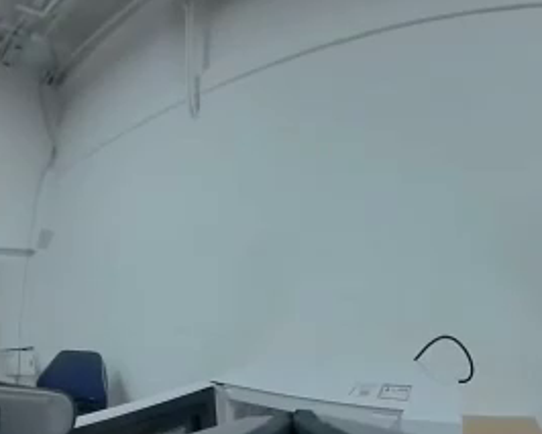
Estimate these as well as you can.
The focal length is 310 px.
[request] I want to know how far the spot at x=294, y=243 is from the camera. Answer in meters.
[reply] 1.069 m
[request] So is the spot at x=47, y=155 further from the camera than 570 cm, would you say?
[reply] No
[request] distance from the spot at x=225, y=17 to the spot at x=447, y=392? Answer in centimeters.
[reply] 178.0 cm
